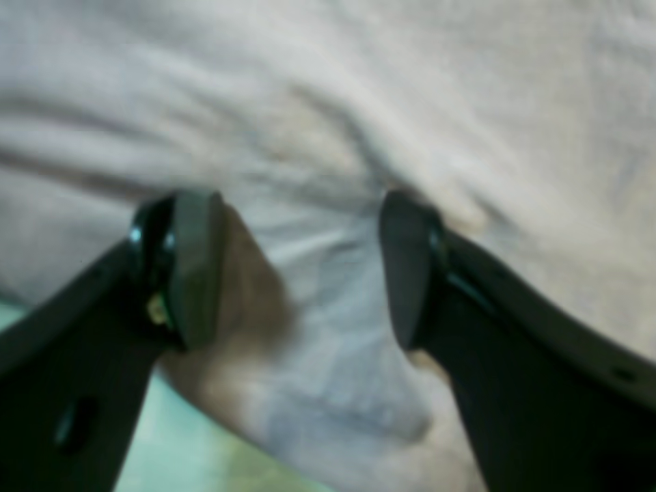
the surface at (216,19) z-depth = 4 inches
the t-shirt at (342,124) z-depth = 4 inches
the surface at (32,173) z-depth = 4 inches
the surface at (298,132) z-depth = 4 inches
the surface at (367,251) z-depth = 4 inches
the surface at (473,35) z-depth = 4 inches
